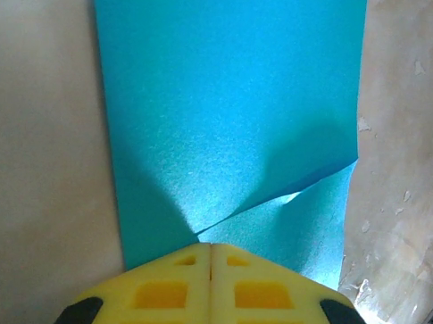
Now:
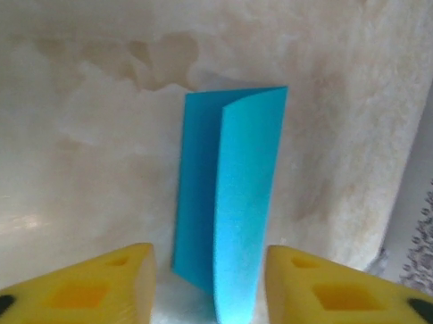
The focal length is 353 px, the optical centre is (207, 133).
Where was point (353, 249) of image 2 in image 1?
out of view
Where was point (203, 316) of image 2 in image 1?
out of view
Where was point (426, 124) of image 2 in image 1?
out of view
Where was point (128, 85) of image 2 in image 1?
out of view
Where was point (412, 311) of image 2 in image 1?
on the gripper
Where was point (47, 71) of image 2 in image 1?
out of view
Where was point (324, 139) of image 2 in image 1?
out of view
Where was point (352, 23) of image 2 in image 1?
out of view
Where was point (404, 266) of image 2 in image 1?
out of view
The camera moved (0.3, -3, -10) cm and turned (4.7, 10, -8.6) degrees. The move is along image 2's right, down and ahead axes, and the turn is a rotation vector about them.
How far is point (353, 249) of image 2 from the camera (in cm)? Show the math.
Match in image 1: out of view, so can't triangulate
Estimated depth ≈ 50.3 cm
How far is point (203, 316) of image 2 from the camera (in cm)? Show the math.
Match in image 1: out of view, so can't triangulate
Estimated depth ≈ 24.0 cm
